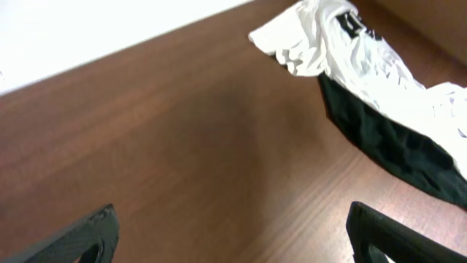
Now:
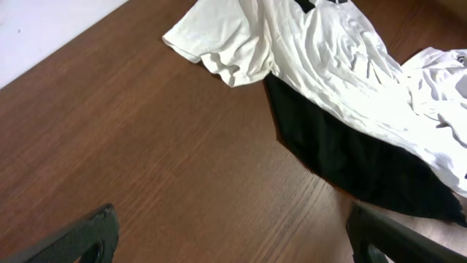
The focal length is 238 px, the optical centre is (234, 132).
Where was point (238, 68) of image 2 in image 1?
[301, 62]
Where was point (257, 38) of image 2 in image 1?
[315, 48]
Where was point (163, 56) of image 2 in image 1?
[247, 47]
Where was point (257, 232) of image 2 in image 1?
[309, 174]
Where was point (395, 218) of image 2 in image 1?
[421, 195]
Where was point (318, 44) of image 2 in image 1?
[360, 59]
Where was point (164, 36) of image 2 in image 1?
[249, 35]
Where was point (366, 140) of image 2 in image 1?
[397, 129]
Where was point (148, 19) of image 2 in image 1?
[238, 23]
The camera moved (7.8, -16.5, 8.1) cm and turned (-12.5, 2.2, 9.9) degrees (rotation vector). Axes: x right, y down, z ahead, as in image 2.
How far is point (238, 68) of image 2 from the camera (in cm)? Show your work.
Match in image 1: (301, 62)
Lens distortion: small
With the camera's turn undone = (301, 62) rotated by (12.5, -2.2, -9.9) degrees = (279, -9)
Disparity in y = -9 - 68 = -77 px
Pixels from centre = -9 - 132 = -141 px
Depth = (focal length · move down - pixels from centre · move ahead) / disparity = (238 · (-16.5) - (-141) · 8.1) / (-77) = (-3927 - (-1142.1)) / (-77) = -2784.9 / (-77) = 36.2 cm
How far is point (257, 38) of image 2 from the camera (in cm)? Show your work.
Match in image 1: (315, 48)
Lens distortion: small
With the camera's turn undone = (315, 48) rotated by (12.5, -2.2, -9.9) degrees = (292, -29)
Disparity in y = -29 - 38 = -67 px
Pixels from centre = -29 - 132 = -161 px
Depth = (focal length · move down - pixels from centre · move ahead) / disparity = (238 · (-16.5) - (-161) · 8.1) / (-67) = (-3927 - (-1304.1)) / (-67) = -2622.9 / (-67) = 39.1 cm
